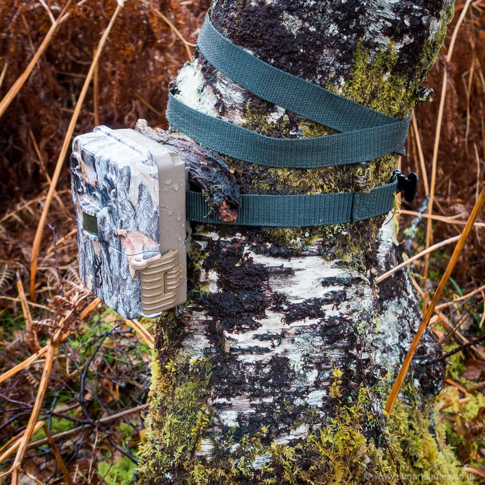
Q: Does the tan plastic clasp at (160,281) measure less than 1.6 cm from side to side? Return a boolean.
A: False
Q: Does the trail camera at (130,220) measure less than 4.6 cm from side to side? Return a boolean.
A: False
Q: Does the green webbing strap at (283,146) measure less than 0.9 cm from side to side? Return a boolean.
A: False
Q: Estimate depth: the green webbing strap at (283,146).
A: 49.7 cm.
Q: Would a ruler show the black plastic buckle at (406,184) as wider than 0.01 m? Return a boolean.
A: True
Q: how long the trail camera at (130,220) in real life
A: 13.6 cm.
